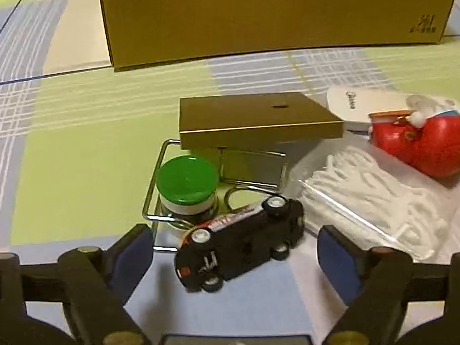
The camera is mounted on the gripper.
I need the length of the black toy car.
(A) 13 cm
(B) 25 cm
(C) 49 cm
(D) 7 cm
D
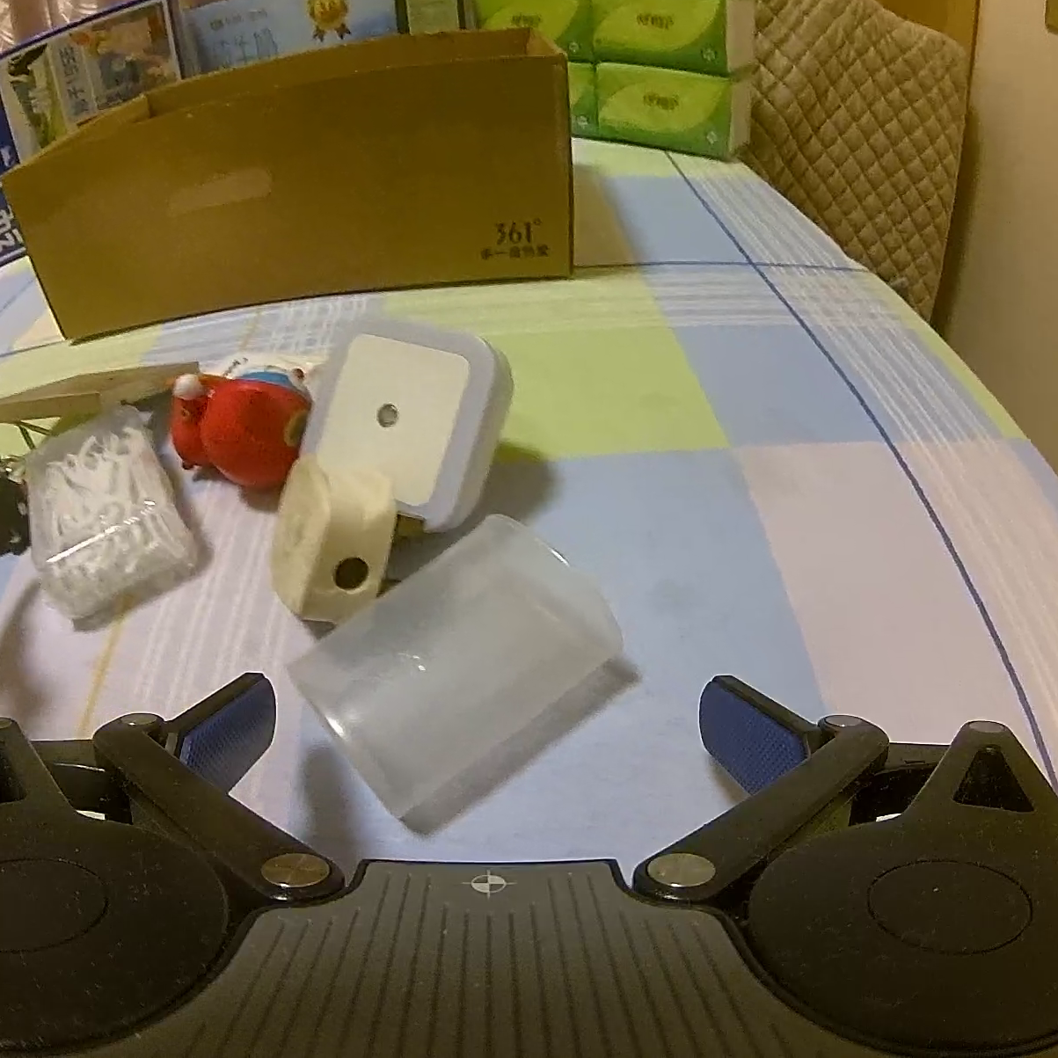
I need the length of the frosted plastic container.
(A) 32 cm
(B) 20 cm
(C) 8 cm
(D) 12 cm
C
